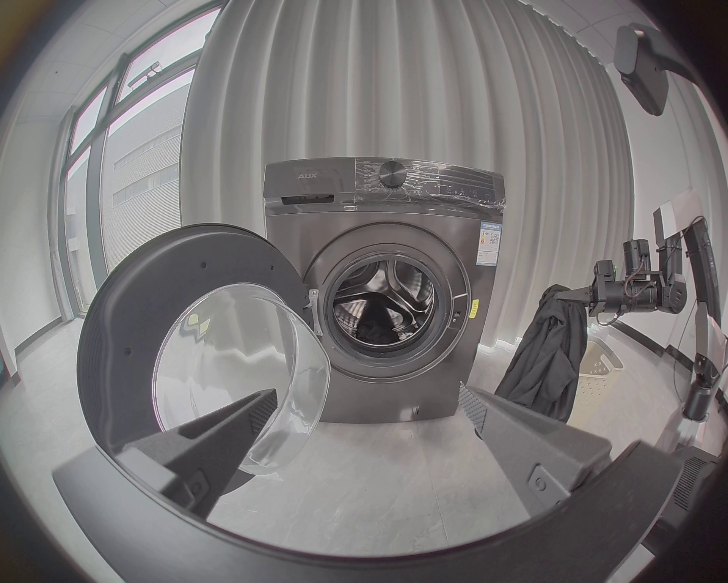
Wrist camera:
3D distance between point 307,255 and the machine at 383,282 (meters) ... 0.400
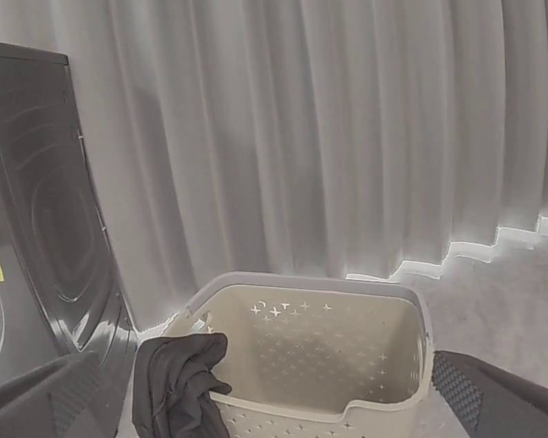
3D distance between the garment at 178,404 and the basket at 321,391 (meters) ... 0.385
